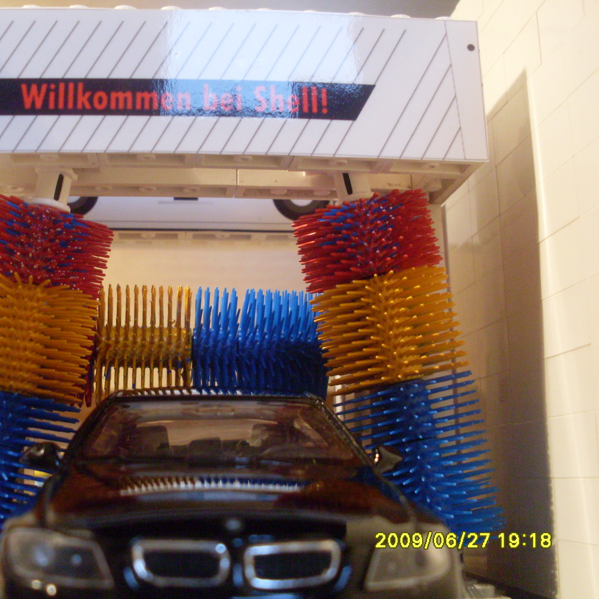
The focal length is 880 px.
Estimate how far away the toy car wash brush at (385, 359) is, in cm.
15.1
